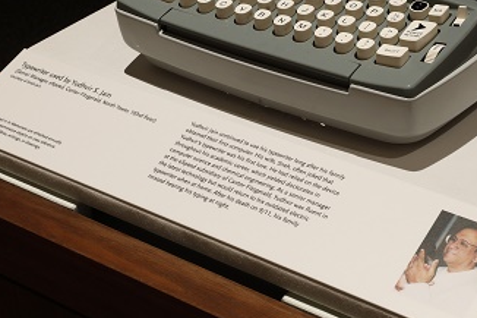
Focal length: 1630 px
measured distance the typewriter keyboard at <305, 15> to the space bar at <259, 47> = 0.04 m
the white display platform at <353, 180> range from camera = 1.20 m
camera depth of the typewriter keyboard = 1.29 m
